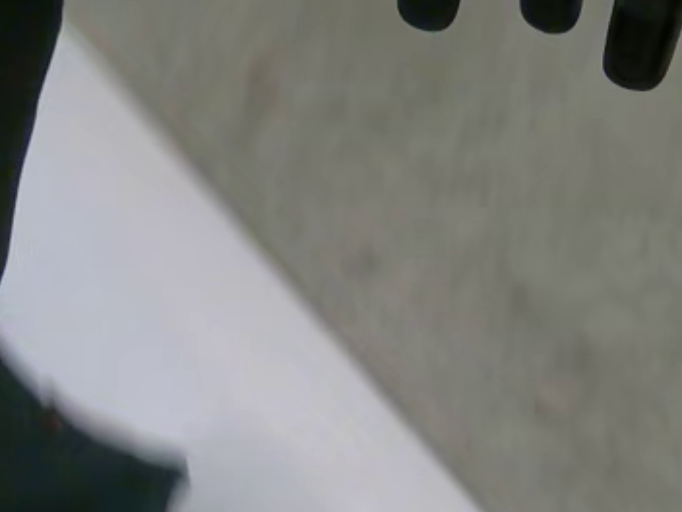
Input: How far away from the viewer does the spot at pixel (128, 214) sit?
[1] 64.7cm [2] 177.9cm [3] 107.2cm [4] 39.0cm
Output: [1]
Input: The spot at pixel (597, 274) and the spot at pixel (522, 109): distance?
[1] 64.0cm [2] 14.8cm [3] 7.1cm [4] 30.8cm
Output: [2]
Input: Find the distance between the spot at pixel (128, 214) and the spot at pixel (564, 99).
[1] 112.8cm [2] 77.5cm [3] 36.6cm [4] 53.3cm
Output: [3]
Input: how far the spot at pixel (485, 146) from the spot at pixel (438, 256)
[1] 21.6cm [2] 10.2cm
Output: [2]
